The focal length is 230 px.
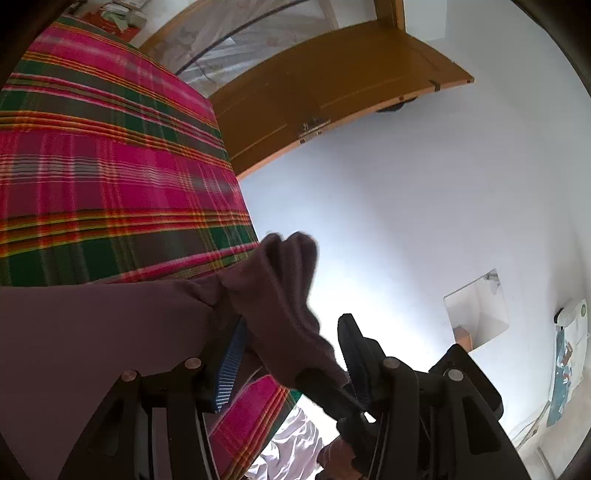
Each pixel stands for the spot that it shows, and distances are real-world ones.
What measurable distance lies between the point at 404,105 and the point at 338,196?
2.392ft

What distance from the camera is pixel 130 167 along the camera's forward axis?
0.632 ft

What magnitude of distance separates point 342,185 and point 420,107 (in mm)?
724

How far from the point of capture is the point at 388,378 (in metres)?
0.07

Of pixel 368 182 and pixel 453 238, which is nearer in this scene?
pixel 453 238

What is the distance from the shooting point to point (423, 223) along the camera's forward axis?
3.450ft

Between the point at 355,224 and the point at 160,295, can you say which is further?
the point at 355,224

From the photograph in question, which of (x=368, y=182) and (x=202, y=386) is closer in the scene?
(x=202, y=386)

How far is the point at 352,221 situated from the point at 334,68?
0.97 meters

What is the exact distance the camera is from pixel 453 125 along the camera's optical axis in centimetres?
89.1

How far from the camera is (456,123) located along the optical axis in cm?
88.0

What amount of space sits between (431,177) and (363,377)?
1.27 metres

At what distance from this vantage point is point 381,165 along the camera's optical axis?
1134 mm

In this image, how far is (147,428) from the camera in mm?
48

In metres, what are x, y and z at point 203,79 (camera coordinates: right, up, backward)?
(-0.707, 1.403, -1.252)

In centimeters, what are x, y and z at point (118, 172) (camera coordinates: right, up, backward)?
(-18.6, 9.1, -17.4)

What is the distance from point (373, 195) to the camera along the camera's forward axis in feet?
3.84
